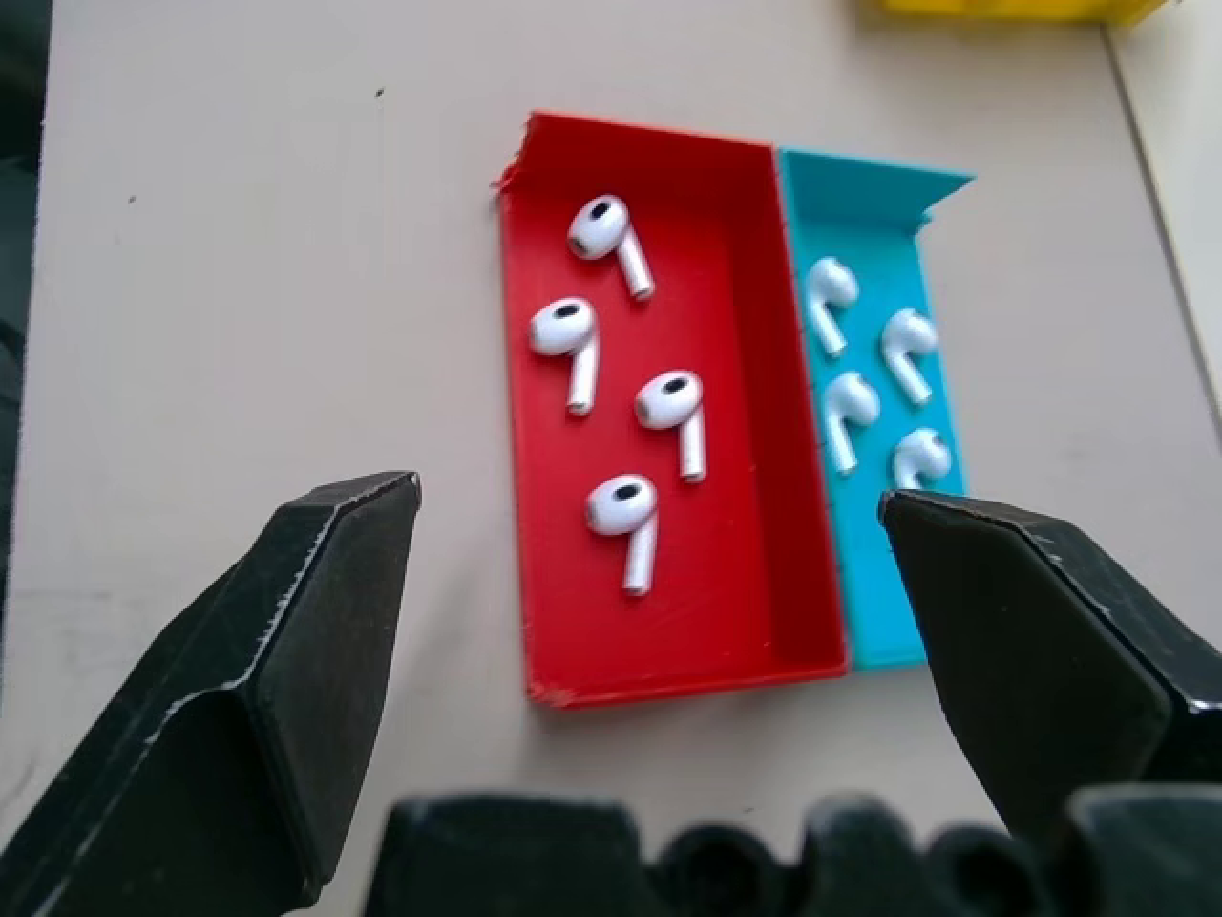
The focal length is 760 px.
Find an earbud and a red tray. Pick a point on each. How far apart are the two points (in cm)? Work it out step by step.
Earbud: pixel (600, 228), depth ≈ 20.8 cm
Red tray: pixel (739, 612), depth ≈ 20.0 cm
Offset across the image ≈ 11.1 cm
Depth offset = 20.8 - 20.0 = 0.8 cm
Total distance = √(offset across the image² + depth offset²) = √(11.1² + 0.8²) = 11.1 cm
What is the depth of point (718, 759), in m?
0.188
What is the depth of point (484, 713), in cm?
17.5
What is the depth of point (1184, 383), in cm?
28.5
